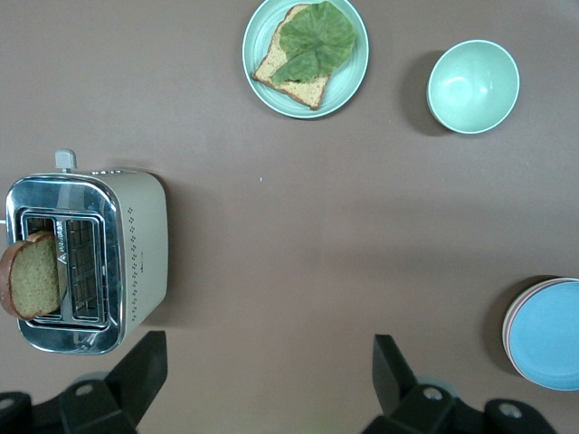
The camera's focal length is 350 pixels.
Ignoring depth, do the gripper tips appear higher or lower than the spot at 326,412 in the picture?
Higher
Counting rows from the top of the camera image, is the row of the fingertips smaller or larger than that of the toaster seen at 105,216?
Larger
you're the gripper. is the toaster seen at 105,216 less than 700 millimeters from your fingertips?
Yes
